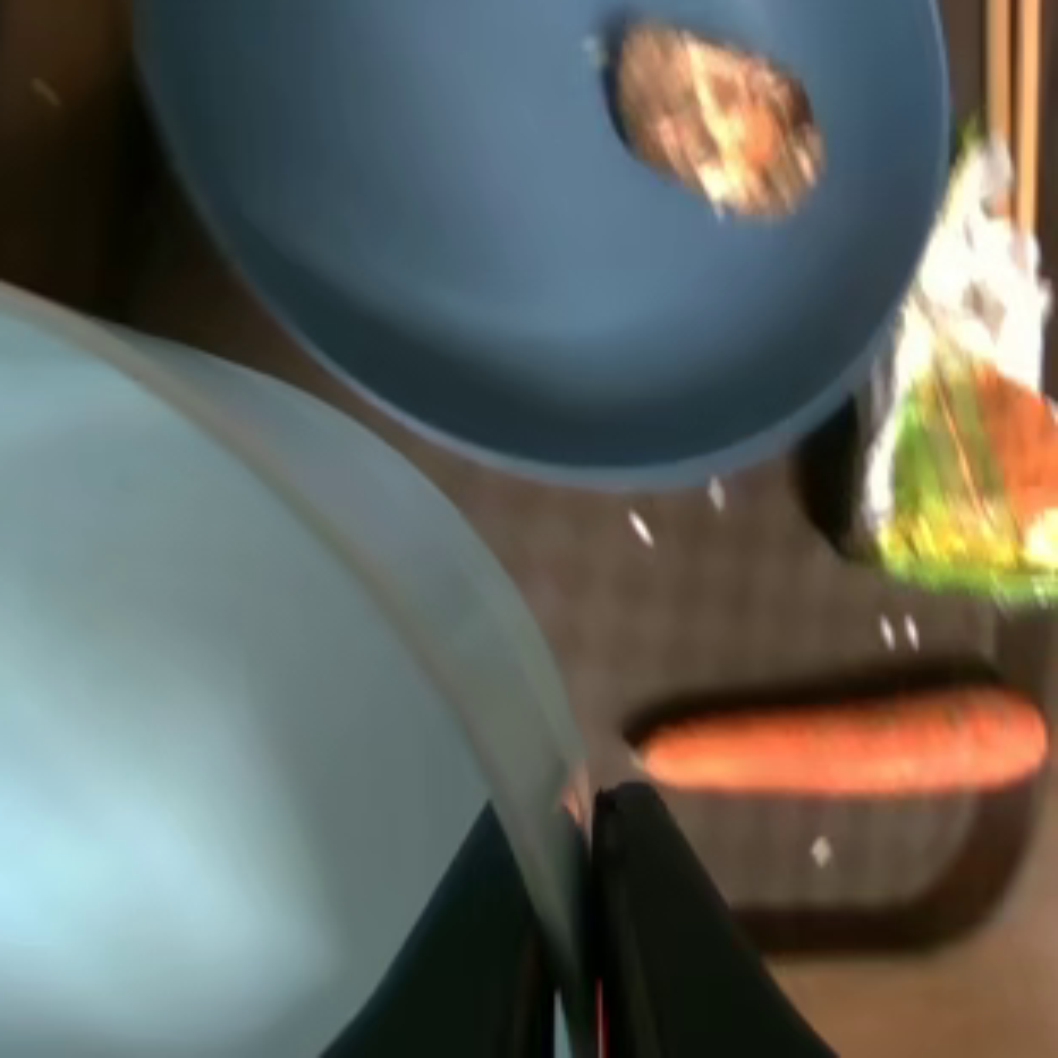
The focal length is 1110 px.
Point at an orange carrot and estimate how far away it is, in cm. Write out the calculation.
Pixel: (944, 739)
Edges: (840, 706), (848, 794)
Size in the image = sqrt((848 - 840)**2 + (794 - 706)**2) = 88 px
Physical size ~ 2.4 cm
Distance from the camera = focal length * physical size / size in the image = 1110 * 2.4 / 88 = 30.3 cm
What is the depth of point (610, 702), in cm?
29.3
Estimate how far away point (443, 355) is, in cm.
26.5
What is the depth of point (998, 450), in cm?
26.8
